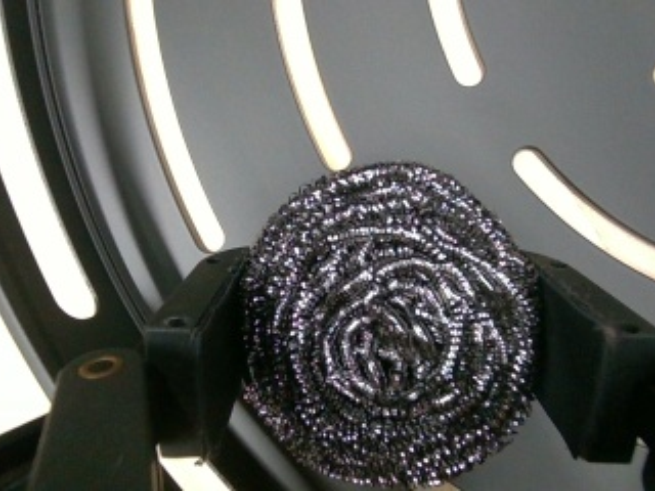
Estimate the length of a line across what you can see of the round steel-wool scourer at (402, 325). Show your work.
Physical span ≈ 4.7 cm
Edges: (248, 325), (535, 325)
Span in pixels = 535 - 248 = 287 px
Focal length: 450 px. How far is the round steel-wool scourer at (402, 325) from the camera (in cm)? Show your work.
Depth = focal length × physical span / span in pixels = 450 × 4.7 / 287 = 7.4 cm
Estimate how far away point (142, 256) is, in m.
0.121
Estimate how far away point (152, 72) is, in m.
0.121
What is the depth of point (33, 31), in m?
0.121
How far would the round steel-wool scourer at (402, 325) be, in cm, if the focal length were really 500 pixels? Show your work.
Depth = focal length × physical span / span in pixels = 500 × 4.7 / 287 = 8.2 cm
